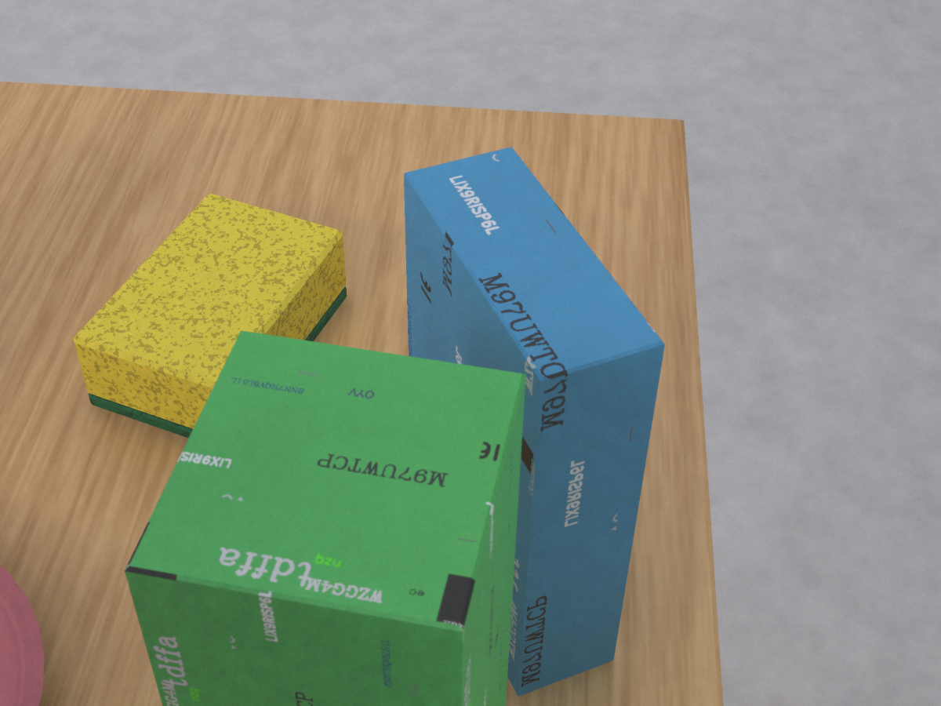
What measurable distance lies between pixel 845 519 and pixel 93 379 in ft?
3.75

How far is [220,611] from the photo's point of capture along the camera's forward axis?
26.5cm

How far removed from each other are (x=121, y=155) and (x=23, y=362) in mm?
154

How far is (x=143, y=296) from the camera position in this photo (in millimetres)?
540

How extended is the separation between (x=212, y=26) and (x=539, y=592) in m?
2.01

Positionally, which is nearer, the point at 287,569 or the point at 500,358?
the point at 287,569

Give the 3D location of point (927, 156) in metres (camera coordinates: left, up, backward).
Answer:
(-0.705, 0.303, -2.014)

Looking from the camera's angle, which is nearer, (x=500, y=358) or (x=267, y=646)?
(x=267, y=646)

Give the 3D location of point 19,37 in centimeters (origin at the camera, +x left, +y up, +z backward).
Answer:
(77.0, 53.9, -222.8)

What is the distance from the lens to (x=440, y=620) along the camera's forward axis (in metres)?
0.25

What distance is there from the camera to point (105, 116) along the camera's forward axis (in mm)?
701

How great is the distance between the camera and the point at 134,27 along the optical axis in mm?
2257

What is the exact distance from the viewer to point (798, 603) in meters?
1.41

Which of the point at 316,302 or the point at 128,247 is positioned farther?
the point at 128,247

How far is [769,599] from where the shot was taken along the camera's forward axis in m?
1.42

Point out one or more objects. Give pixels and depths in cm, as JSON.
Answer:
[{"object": "box", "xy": [580, 392], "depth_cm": 35.3}]

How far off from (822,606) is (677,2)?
1.30m

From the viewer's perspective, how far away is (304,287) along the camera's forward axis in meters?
0.55
